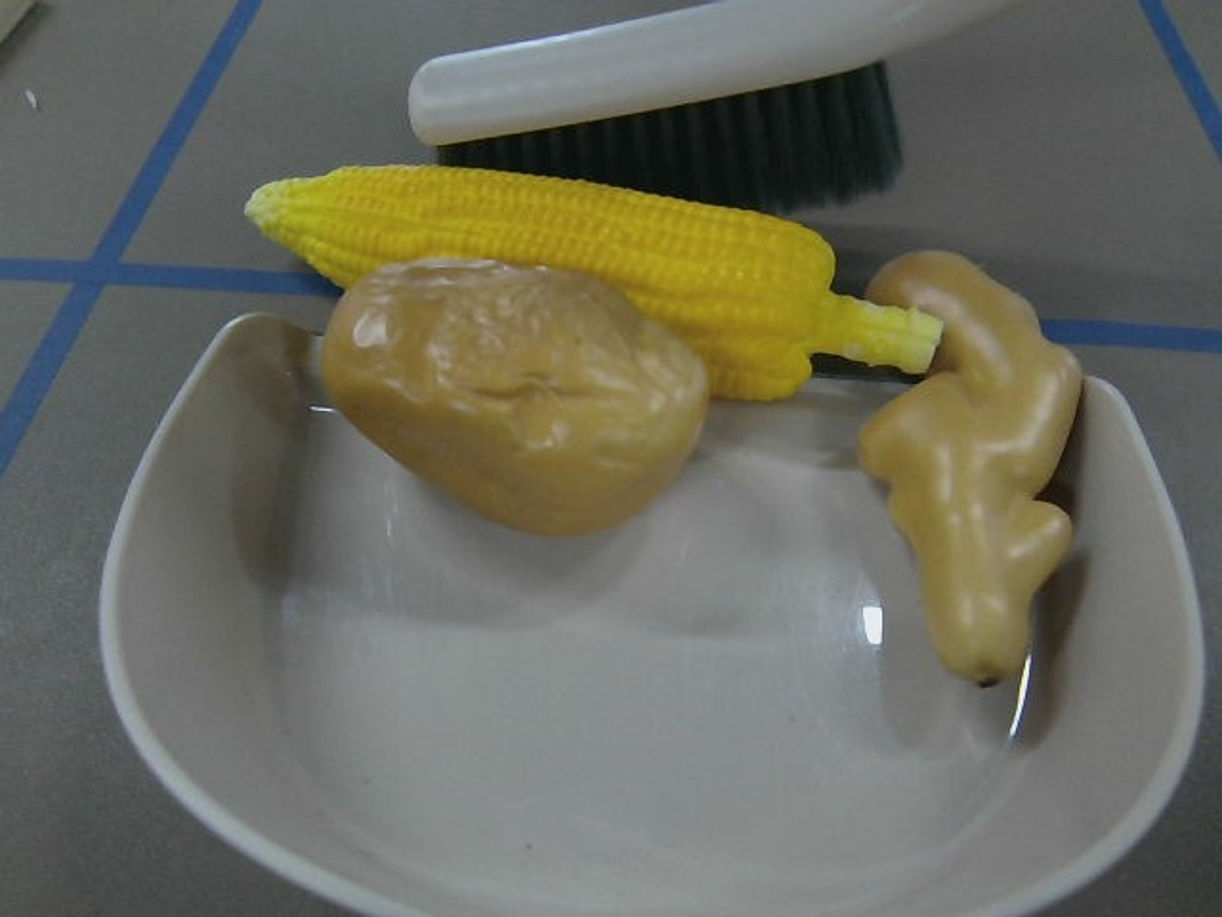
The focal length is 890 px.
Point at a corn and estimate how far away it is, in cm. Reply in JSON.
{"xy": [736, 281], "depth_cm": 23.0}
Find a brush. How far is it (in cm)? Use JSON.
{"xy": [652, 77], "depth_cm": 22.4}
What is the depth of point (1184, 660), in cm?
16.7
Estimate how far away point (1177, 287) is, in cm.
29.1
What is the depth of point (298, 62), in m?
0.36
